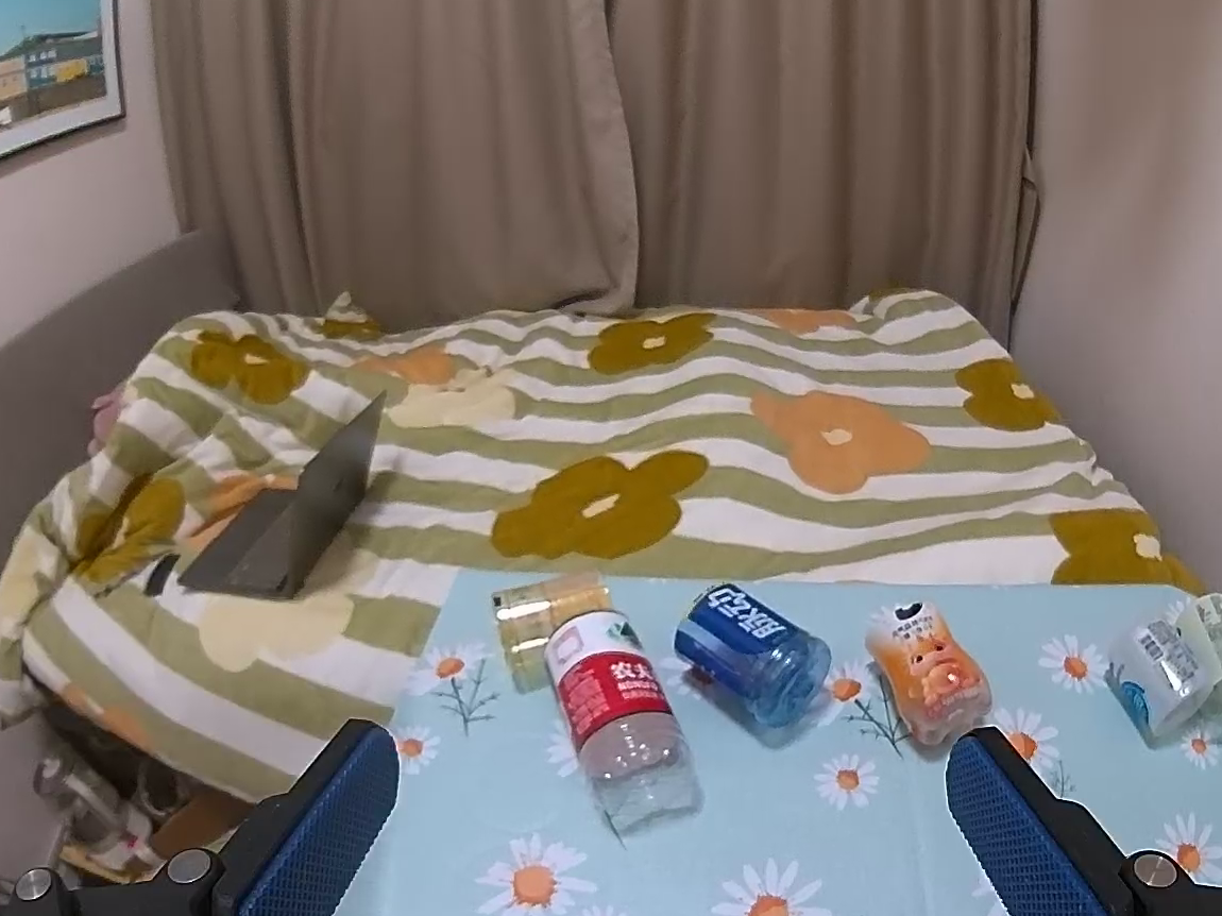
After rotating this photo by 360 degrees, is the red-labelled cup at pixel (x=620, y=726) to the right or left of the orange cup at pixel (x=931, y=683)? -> Left.
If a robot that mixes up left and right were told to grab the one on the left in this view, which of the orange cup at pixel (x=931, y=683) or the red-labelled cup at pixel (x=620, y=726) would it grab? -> The orange cup.
